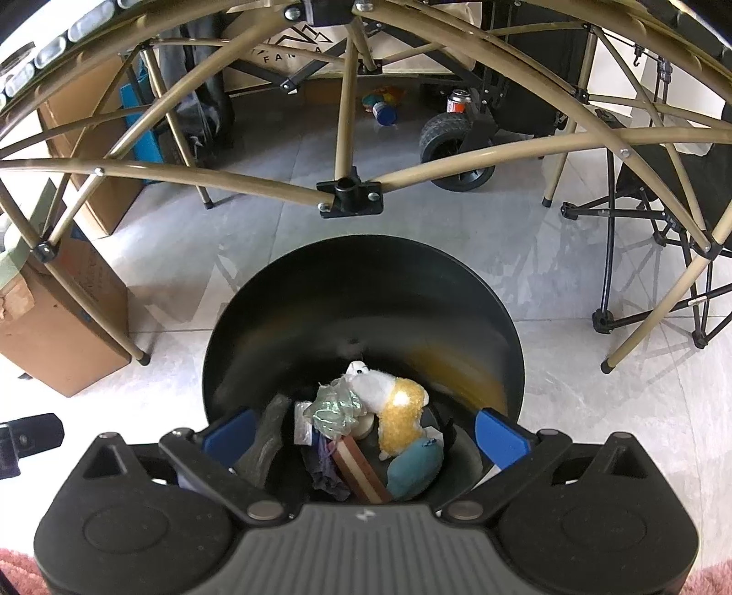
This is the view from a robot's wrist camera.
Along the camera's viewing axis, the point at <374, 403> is 41 centimeters out.
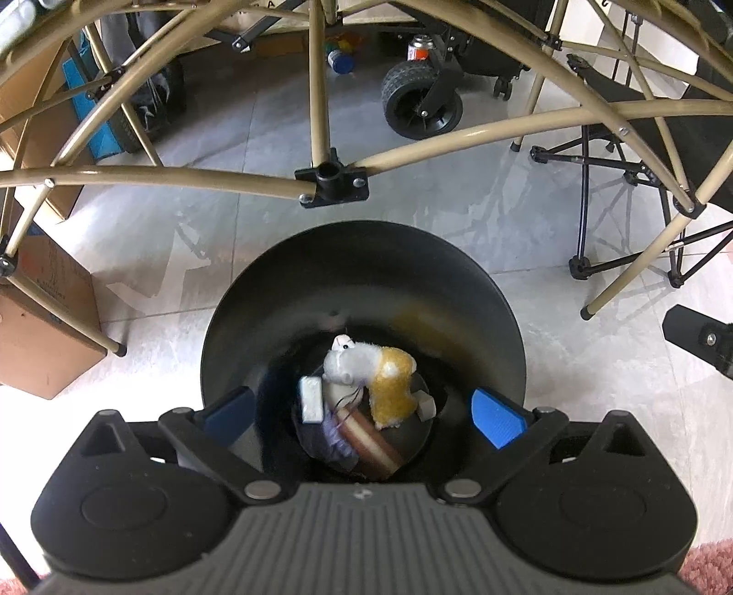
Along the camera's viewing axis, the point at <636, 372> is 47 centimeters out.
